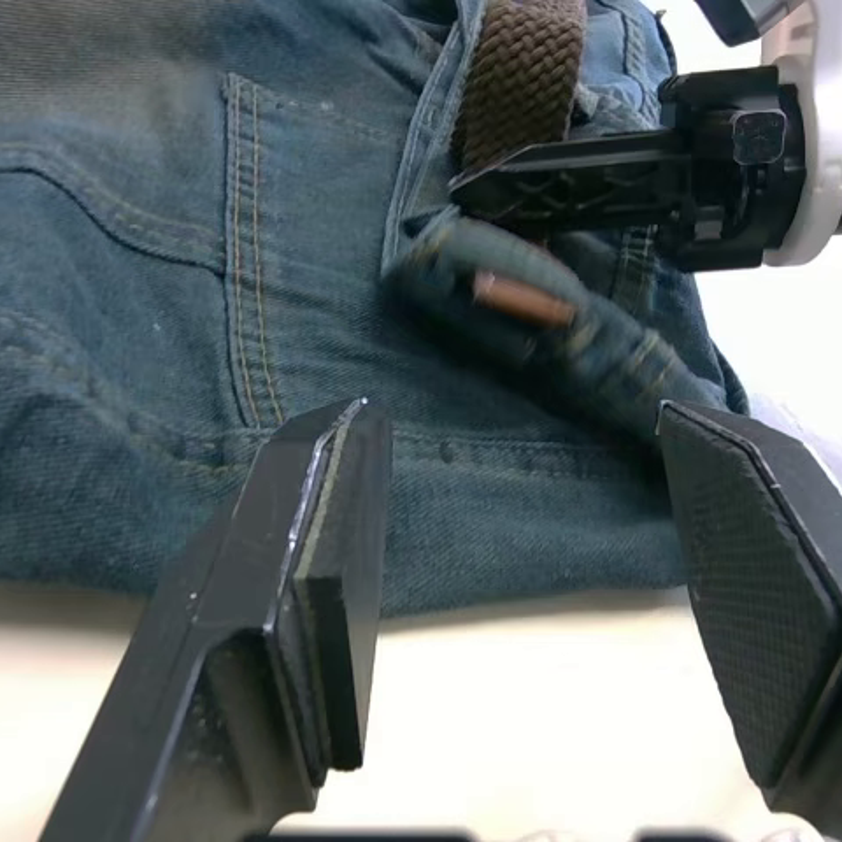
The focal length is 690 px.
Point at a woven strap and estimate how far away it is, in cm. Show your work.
Pixel: (520, 92)
Edge pixels: (469, 73), (572, 96)
Apparent size = sqrt((572 - 469)^2 + (96 - 73)^2) = 106 px
Actual size ≈ 3.4 cm
Distance = focal length * actual size / apparent size = 690 * 3.4 / 106 = 22.1 cm
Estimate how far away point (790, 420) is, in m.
0.28
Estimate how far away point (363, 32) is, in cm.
26.8
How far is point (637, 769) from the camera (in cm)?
15.7
